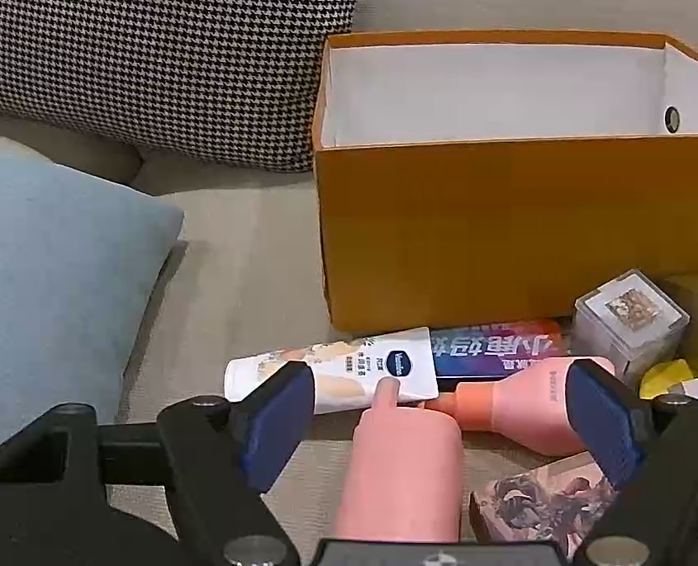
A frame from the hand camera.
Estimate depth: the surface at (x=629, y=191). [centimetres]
Somewhere near 27.5 centimetres.

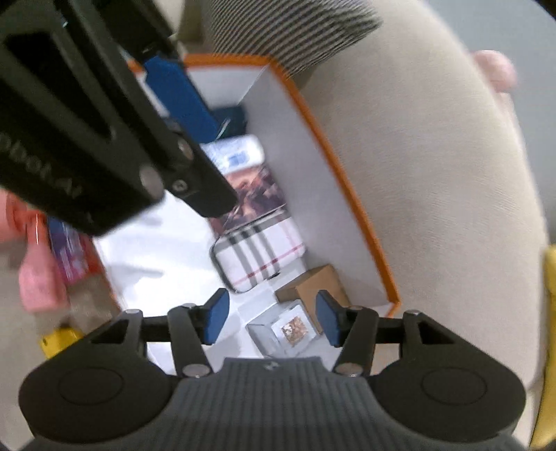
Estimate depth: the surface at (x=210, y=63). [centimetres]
Somewhere near 21.1 centimetres.

